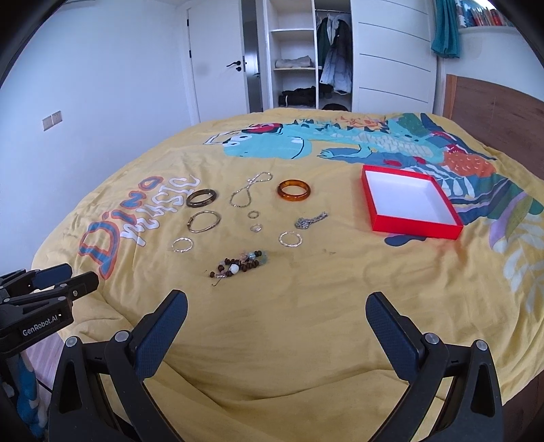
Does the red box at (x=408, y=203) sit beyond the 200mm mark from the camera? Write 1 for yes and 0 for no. 1
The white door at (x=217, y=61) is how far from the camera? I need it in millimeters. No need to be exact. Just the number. 1560
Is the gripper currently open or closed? It is open.
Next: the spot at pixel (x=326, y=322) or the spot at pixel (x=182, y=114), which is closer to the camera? spot at pixel (x=326, y=322)
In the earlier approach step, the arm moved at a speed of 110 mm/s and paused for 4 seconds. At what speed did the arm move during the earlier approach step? 110 mm/s
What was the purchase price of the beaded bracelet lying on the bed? The price of the bracelet cannot be determined from the photo.
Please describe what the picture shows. The picture shows a bedroom in which an open black gripper faces a bed with a yellow patterned cover, on which several pieces of jewelry and a red-rimmed tray with a white interior are laid out, with a door and a wardrobe in the background.
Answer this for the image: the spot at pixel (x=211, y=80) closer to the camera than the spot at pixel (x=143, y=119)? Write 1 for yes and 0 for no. 0
